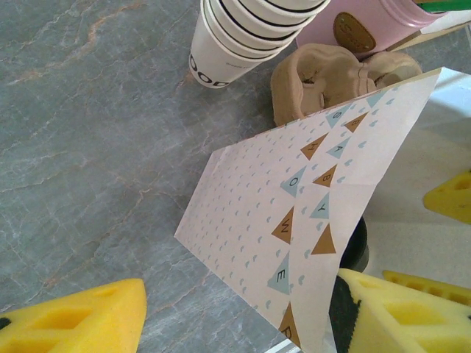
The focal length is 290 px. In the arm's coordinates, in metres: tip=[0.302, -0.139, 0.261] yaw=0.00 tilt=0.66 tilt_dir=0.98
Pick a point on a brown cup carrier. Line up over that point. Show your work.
Brown cup carrier: pixel (321, 76)
Where the gripper would land: (149, 226)
Gap right in the picture ≈ 0.199 m
Gap up in the picture ≈ 0.181 m
Picture right, in the arm's axes = (cos(yaw), sin(yaw)) = (cos(0.00), sin(0.00)) = (1.000, 0.000)
Picture up, in the arm's axes = (-sin(yaw), cos(yaw)) = (0.000, 1.000)
Move = gap right * picture right + gap up * picture up = 0.199 * (1.000, 0.000) + 0.181 * (0.000, 1.000) = (0.199, 0.181) m
New position = tip + move = (0.302, -0.139) + (0.199, 0.181) = (0.501, 0.042) m
Distance to move = sqrt(0.199^2 + 0.181^2) = 0.269 m
Lined up to begin with (within 0.02 m)? 0.269 >= 0.02, so no
